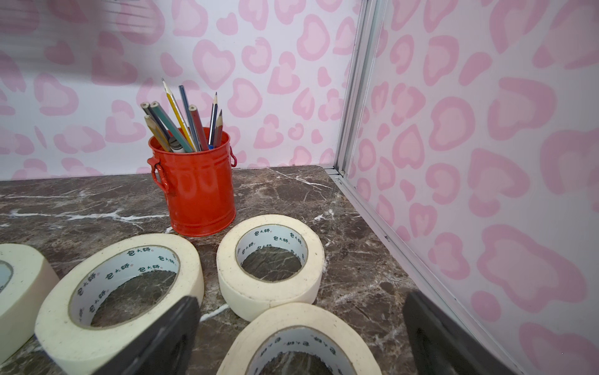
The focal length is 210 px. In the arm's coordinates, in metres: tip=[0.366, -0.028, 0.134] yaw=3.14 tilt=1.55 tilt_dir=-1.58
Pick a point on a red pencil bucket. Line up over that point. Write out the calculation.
Red pencil bucket: at (196, 178)
Where the gripper would land: below the picture
Gap right in the picture ~ -0.120 m
Gap up in the picture ~ 0.165 m
Picture right, in the arm's axes = (cos(yaw), sin(yaw)) = (cos(3.14), sin(3.14)) = (-1.000, 0.002)
Picture up, in the arm's axes = (-sin(yaw), cos(yaw)) = (-0.002, -1.000)
Move = gap right * picture right + gap up * picture up = -0.120 * (-1.000, 0.002) + 0.165 * (-0.002, -1.000) = (0.120, -0.165) m
Goal = tip + move = (0.366, -0.028) + (0.120, -0.165) = (0.486, -0.193) m
Length of the move = sqrt(0.120**2 + (-0.165)**2) = 0.204 m
Lined up already (within 0.02 m)? 0.204 >= 0.02, so no
